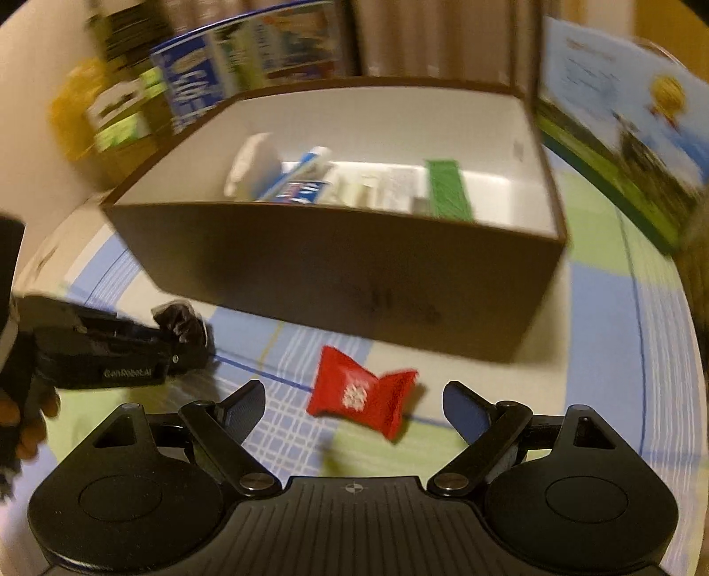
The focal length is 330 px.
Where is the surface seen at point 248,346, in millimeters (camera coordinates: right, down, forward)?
(-84, 31, 255)

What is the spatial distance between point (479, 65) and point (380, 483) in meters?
1.43

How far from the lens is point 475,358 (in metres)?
0.22

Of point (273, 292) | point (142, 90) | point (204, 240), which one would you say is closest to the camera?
point (204, 240)

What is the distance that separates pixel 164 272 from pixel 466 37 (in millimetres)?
1372

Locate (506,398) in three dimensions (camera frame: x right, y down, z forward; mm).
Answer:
(103, 62, 200)

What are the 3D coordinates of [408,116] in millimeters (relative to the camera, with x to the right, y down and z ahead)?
(60, -210, 319)

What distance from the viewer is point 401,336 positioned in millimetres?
224

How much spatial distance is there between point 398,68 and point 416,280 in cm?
137.2

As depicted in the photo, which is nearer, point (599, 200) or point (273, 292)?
point (273, 292)

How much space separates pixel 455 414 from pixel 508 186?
12.17 inches

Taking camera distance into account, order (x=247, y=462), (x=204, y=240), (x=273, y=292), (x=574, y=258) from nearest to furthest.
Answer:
(x=247, y=462)
(x=204, y=240)
(x=273, y=292)
(x=574, y=258)

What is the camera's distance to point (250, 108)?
360mm

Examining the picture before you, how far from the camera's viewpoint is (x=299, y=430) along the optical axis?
8.27 inches

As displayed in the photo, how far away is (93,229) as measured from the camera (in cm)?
101.3

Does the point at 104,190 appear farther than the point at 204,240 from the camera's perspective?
Yes

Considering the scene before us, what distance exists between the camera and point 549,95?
0.33 metres

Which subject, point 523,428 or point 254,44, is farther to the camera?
point 254,44

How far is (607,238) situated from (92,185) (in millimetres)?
1981

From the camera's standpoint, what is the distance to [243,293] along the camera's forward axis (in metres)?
0.25

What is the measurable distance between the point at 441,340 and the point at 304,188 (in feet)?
0.68

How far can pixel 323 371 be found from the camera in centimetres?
21.6
